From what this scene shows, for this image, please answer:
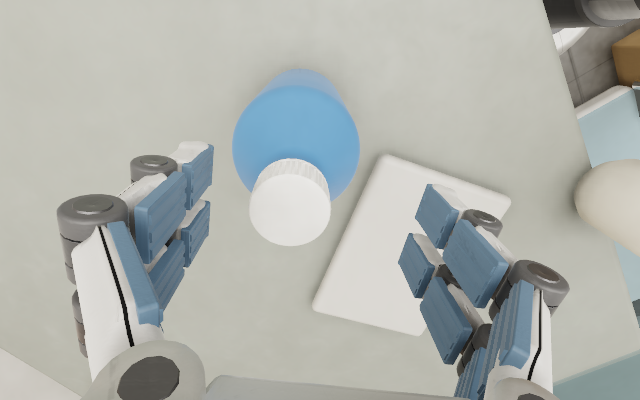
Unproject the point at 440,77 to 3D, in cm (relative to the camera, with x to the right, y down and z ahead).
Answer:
(14.3, -14.6, 38.3)

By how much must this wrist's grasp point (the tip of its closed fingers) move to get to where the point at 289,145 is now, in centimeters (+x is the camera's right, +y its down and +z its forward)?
(-1.6, -4.2, 4.7)

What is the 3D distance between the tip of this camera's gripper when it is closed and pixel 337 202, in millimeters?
306

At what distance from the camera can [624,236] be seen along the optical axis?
0.377m

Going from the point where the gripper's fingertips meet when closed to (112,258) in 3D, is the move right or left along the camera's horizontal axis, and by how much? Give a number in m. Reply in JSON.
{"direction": "left", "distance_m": 0.041}

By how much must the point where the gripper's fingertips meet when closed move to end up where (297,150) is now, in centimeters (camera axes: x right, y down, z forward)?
(-1.1, -3.9, 4.5)

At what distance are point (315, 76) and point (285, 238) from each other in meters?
0.201

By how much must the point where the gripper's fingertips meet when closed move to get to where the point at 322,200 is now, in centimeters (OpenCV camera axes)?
(0.3, -0.9, 1.2)

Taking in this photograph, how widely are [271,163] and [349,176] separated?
0.236ft

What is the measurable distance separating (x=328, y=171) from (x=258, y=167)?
0.147ft

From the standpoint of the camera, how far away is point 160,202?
0.094 m

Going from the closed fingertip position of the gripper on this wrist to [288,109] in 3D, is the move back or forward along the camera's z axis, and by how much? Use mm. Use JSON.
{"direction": "forward", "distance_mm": 63}

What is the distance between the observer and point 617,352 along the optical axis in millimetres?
612

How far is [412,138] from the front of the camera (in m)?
0.415

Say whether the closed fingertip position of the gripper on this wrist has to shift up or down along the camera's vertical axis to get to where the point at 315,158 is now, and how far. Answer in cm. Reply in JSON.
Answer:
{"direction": "up", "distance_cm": 3.4}

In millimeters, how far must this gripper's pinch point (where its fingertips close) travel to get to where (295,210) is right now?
18

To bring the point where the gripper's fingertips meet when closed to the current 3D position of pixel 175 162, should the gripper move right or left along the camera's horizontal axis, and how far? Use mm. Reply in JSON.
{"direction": "left", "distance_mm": 49}

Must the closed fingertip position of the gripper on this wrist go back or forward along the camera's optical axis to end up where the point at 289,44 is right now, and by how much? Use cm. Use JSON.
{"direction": "forward", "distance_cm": 21.4}

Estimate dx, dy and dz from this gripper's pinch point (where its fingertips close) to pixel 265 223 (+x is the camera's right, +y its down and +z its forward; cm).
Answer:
(-2.6, 0.3, 1.7)
